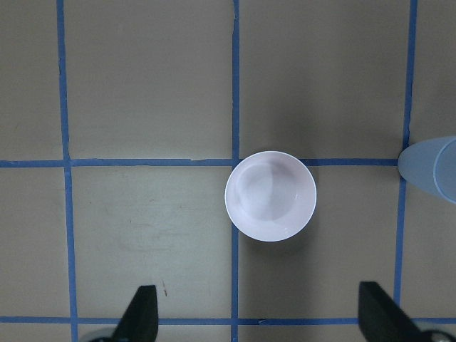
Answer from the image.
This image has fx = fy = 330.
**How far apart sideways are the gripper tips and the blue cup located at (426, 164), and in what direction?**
21.1 cm right.

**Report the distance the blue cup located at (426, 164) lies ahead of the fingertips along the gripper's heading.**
22.6 cm.

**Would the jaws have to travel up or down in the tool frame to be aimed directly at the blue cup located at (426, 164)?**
Up.

